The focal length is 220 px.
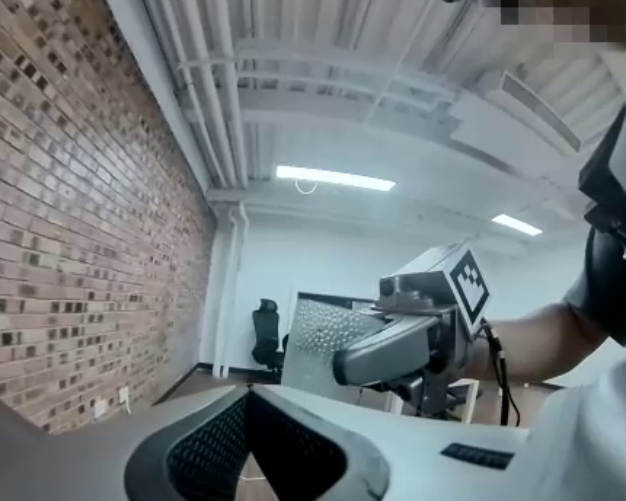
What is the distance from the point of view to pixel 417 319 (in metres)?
0.166

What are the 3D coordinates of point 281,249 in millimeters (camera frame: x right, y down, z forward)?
(-455, -14, 3240)

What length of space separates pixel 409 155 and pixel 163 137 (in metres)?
2.568

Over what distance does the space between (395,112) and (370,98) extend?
0.262 m

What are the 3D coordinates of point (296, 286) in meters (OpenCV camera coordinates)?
(-0.235, 0.521, 3.203)

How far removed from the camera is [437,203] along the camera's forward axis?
353.6cm

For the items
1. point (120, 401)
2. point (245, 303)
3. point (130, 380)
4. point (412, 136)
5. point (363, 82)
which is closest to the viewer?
point (120, 401)

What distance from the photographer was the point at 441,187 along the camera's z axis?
123.42 inches

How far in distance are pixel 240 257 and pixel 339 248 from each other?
4.976ft

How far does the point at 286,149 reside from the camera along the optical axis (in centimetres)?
250.4

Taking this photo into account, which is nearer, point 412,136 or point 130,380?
point 130,380

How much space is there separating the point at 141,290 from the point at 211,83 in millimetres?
1510

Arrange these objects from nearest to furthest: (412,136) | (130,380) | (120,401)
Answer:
1. (120,401)
2. (130,380)
3. (412,136)

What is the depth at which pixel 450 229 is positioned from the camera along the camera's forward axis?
3.499 m

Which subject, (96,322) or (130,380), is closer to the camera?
(96,322)

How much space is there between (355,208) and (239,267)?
5.934 ft

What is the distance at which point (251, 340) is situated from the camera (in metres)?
2.868

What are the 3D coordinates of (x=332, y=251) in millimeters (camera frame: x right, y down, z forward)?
(303, 10, 3451)

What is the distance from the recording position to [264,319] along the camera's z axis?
9.154ft

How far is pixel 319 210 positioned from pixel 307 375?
287.4 cm

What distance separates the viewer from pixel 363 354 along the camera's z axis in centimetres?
12.4

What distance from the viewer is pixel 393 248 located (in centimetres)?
374.9

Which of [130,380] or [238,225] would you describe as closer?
[130,380]
